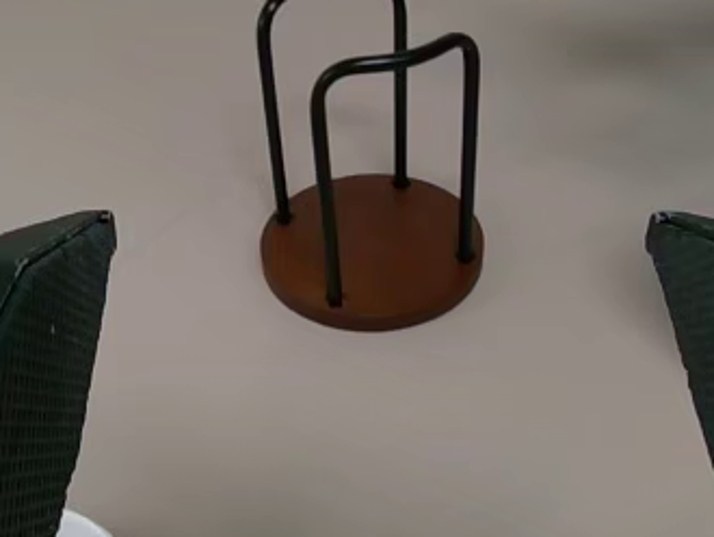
Query: i need the depth for pixel (44,278)
Give it in cm. Number only.
Result: 7.7
Query: From where this photo was taken, how far away is pixel (349,319) (cm)? Number only.
Result: 36.0
Query: How far apart are pixel (44,278) and pixel (386,187) in real space, point to point (cm)? Number only.
Result: 34.9
Query: Please report the distance between the lens and pixel (386,187). Give it in cm. Number only.
Result: 42.1
Query: Compute the depth of pixel (712,250) in camera coordinates. Give it in cm. Number only.
Result: 9.3
Query: distance camera pixel (174,250)
Give it in cm. Number only.
Result: 40.5
Query: What distance is pixel (474,278) from the camera at (cm)? Number only.
Result: 37.7
Query: Find the distance between pixel (377,410) and the camera. Give it in cm. Number only.
Result: 33.2
